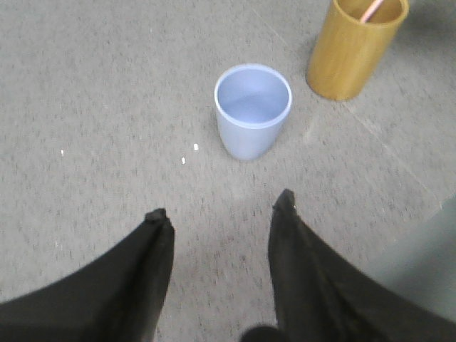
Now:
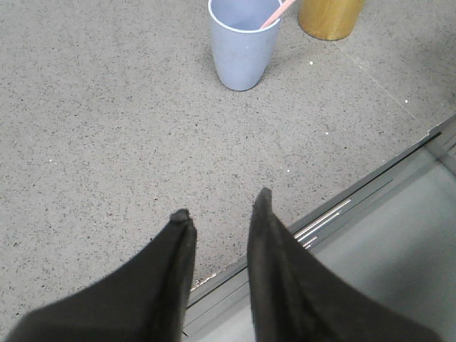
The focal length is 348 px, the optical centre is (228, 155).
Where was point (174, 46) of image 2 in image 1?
[180, 110]
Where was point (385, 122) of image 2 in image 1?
[396, 194]
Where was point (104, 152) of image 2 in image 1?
[111, 235]
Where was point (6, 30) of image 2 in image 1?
[10, 95]
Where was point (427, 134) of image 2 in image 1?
[440, 208]
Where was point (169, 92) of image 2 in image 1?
[175, 164]
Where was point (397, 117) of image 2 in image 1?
[409, 190]
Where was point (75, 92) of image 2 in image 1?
[81, 166]
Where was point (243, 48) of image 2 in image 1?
[250, 136]
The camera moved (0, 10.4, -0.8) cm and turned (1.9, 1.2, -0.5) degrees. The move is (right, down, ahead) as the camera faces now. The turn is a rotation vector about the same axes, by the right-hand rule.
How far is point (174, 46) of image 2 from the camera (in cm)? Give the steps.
Same point in image 1: (180, 110)
Lens distortion: small
With the camera's turn undone = (180, 110) rotated by (-1.9, -1.2, 0.5) degrees = (173, 121)
Parallax in y = 121 − 46 = 75 px
Pixels from centre = 121 − 155 = -34 px
Depth = (focal length × move down − pixels from centre × move ahead) ÷ parallax = (348 × 10.4 − (-34) × (-0.8)) ÷ 75 = (3619.2 − 27.2) ÷ 75 = 3592 ÷ 75 = 47.9 cm
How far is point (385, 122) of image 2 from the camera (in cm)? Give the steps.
Same point in image 1: (396, 194)
Lens distortion: small
With the camera's turn undone = (396, 194) rotated by (-1.9, -1.2, 0.5) degrees = (387, 207)
Parallax in y = 207 − 122 = 85 px
Pixels from centre = 207 − 155 = 52 px
Depth = (focal length × move down − pixels from centre × move ahead) ÷ parallax = (348 × 10.4 − 52 × (-0.8)) ÷ 85 = (3619.2 − (-41.6)) ÷ 85 = 3660.8 ÷ 85 = 43.1 cm
